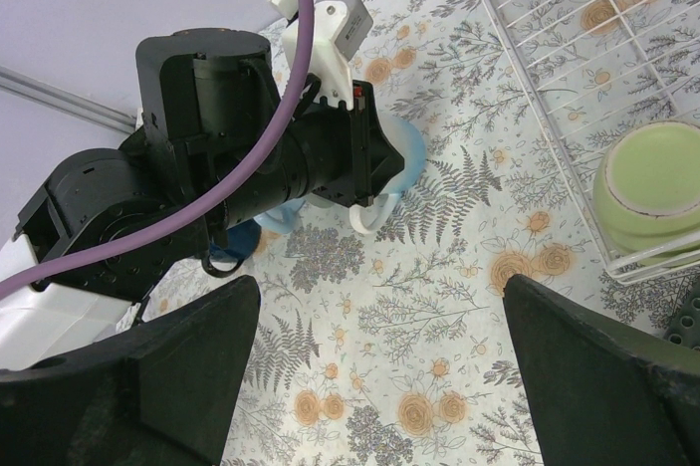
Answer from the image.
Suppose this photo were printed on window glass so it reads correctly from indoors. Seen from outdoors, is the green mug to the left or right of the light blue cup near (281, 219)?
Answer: left
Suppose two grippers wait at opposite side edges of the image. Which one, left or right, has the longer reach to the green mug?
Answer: left
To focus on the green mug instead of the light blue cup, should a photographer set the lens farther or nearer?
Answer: nearer
